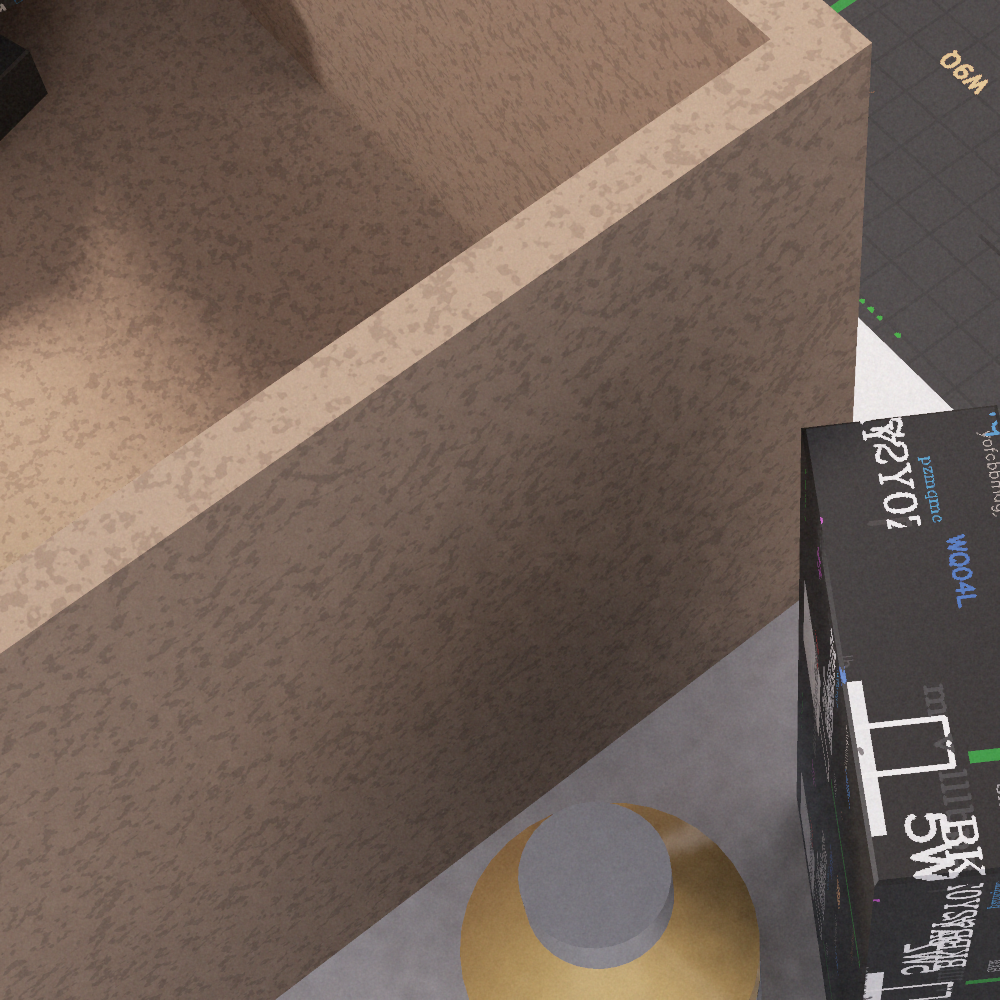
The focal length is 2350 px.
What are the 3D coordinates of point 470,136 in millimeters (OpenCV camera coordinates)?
(-8, -100, 643)

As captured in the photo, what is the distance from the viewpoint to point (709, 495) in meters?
0.551

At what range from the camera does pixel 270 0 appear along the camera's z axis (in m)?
0.727

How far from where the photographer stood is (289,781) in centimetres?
51.5

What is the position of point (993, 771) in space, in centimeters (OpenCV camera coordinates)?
(8.6, 4.7, 40.7)

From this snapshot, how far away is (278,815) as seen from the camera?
524 mm

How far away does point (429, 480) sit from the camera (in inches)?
18.11

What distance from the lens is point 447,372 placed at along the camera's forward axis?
0.435 m

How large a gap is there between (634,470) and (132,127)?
287 mm

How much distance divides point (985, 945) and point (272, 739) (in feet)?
0.506

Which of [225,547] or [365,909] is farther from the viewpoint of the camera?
[365,909]

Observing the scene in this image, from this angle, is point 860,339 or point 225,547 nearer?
point 225,547

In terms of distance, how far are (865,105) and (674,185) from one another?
0.051 m

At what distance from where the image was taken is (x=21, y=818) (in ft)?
1.480

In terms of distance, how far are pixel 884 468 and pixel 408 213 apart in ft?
0.987

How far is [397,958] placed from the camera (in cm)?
60.1

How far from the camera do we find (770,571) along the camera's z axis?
2.000ft

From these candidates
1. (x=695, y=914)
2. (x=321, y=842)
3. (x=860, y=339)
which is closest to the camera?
(x=695, y=914)

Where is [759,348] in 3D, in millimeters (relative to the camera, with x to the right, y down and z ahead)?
(57, -33, 512)

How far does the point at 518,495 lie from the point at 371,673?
0.052 metres

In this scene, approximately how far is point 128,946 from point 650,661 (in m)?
0.156

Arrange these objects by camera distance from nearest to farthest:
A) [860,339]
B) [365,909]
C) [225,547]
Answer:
1. [225,547]
2. [365,909]
3. [860,339]
